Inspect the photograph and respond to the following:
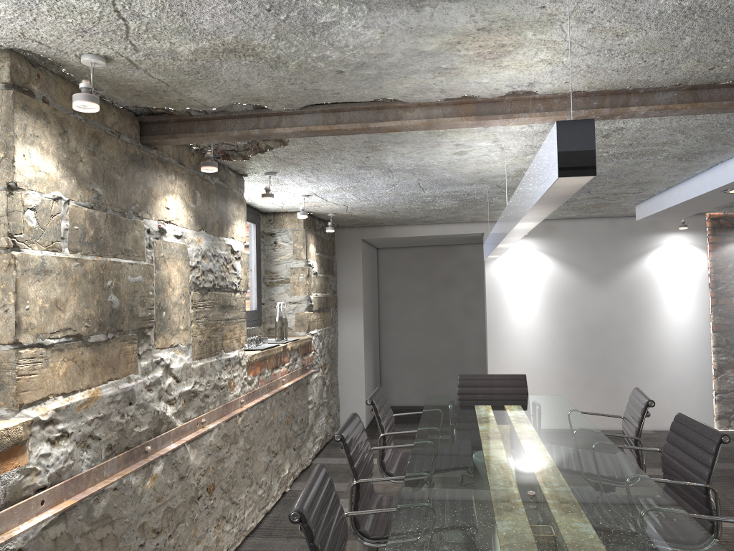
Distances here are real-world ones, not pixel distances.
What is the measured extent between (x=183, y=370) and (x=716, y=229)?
5324mm

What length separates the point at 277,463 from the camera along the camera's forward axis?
171 inches

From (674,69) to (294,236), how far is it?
3726 millimetres

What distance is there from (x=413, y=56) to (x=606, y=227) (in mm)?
5023

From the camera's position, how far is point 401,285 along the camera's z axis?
809 centimetres

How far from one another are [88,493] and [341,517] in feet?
2.69

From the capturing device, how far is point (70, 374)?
2.08 meters

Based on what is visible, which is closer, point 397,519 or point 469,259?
point 397,519

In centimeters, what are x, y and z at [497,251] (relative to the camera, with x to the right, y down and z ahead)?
(70, -13, 341)

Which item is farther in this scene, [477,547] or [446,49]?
[446,49]

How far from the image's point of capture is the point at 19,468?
1790 mm

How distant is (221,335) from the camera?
3422 millimetres

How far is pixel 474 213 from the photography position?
5.92m

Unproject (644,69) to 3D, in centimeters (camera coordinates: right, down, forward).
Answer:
(94, -70, 215)

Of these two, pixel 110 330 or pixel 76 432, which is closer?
pixel 76 432

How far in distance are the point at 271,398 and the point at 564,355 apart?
345 centimetres

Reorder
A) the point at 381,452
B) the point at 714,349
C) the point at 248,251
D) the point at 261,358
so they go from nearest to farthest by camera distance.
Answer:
the point at 381,452 < the point at 261,358 < the point at 248,251 < the point at 714,349

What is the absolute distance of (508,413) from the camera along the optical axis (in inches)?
144

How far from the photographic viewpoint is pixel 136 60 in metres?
1.97

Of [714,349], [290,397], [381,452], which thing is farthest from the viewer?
[714,349]

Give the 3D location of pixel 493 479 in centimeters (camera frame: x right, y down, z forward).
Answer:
(47, 76, 238)

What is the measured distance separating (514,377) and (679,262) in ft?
9.73

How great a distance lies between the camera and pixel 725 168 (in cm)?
375
